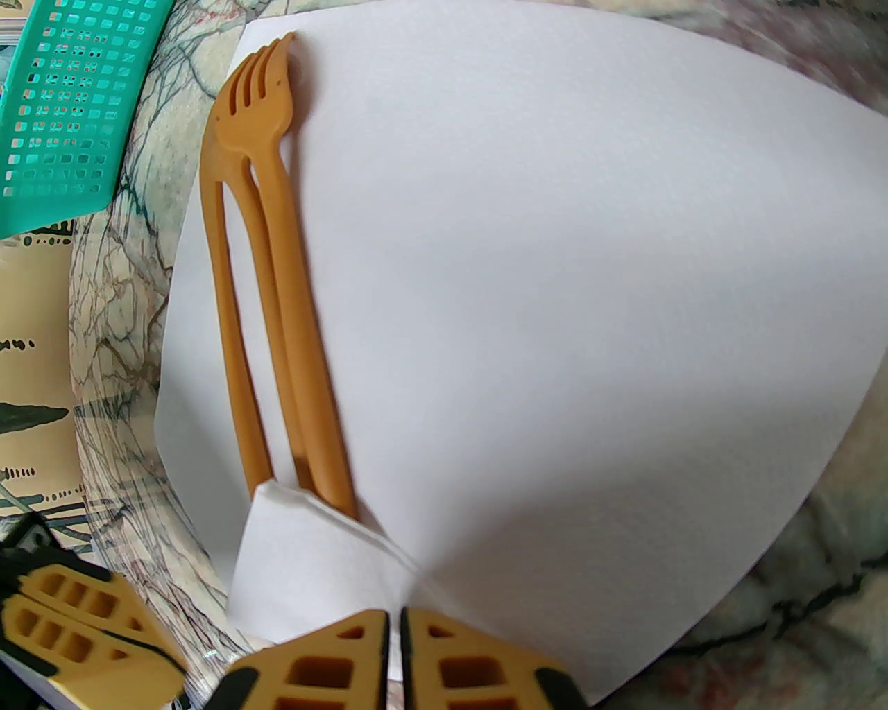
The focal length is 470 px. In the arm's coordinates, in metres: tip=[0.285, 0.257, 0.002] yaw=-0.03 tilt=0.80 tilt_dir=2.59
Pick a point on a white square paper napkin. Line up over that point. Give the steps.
White square paper napkin: pixel (590, 311)
Spot straight below the gripper: (417, 586)
Gap right in the picture: about 0.032 m
Gap up in the picture: about 0.058 m
Picture right, in the arm's axes = (cos(yaw), sin(yaw)) = (cos(-0.03), sin(-0.03)) = (1.000, -0.030)
Picture up, in the arm's axes = (-sin(yaw), cos(yaw)) = (0.030, 1.000)
Move = gap right * picture right + gap up * picture up = 0.032 * (1.000, -0.030) + 0.058 * (0.030, 1.000) = (0.034, 0.057) m
New position = tip + move = (0.285, 0.257) + (0.034, 0.057) = (0.319, 0.314) m
Length of the move = sqrt(0.034^2 + 0.057^2) = 0.066 m
Lined up already (within 0.02 m)? 0.066 >= 0.02, so no
